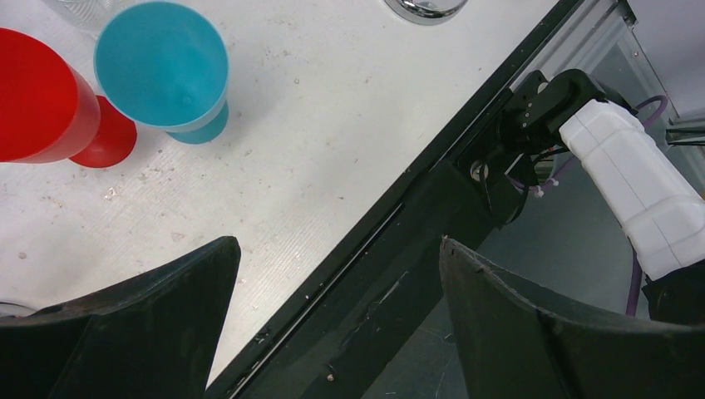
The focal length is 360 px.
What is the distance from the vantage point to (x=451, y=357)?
0.521 metres

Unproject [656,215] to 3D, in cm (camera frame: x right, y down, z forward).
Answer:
(25.2, 1.0, 29.3)

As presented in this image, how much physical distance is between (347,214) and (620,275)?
0.515 metres

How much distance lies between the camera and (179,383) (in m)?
0.099

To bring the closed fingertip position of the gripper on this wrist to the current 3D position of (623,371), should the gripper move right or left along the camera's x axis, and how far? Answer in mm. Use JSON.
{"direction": "right", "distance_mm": 44}

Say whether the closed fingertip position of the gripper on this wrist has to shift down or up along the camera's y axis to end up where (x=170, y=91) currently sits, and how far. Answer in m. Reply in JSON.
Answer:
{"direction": "up", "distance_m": 0.117}

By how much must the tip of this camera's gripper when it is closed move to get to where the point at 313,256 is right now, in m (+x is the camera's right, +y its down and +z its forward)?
(-0.041, 0.049, 0.301)

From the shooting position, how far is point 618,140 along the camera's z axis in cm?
34.1

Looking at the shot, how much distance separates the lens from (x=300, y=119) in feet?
1.421

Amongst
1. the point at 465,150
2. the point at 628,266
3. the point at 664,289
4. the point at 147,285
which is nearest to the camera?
the point at 147,285

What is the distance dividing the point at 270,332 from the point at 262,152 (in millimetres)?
220

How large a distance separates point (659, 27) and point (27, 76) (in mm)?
793

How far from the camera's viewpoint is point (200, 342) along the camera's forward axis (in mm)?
112

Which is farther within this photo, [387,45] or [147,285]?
[387,45]

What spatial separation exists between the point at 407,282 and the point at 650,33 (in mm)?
565

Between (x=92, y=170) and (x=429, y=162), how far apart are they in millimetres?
398

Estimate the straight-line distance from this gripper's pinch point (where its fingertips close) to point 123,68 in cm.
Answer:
21.4

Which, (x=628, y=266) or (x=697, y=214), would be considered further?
(x=628, y=266)

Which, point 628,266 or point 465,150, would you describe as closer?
point 465,150

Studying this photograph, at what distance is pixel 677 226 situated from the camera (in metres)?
0.277

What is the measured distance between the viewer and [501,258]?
538 millimetres

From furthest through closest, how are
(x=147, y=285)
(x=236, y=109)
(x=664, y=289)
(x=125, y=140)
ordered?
(x=236, y=109) → (x=125, y=140) → (x=664, y=289) → (x=147, y=285)

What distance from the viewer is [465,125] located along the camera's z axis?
50.7cm

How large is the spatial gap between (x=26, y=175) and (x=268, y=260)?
10.08 inches

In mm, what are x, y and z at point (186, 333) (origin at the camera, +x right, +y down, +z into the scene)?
(-47, 37, 103)

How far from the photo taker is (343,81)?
0.446 m

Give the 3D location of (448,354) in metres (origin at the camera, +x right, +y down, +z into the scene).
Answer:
(0.142, 0.218, 0.519)
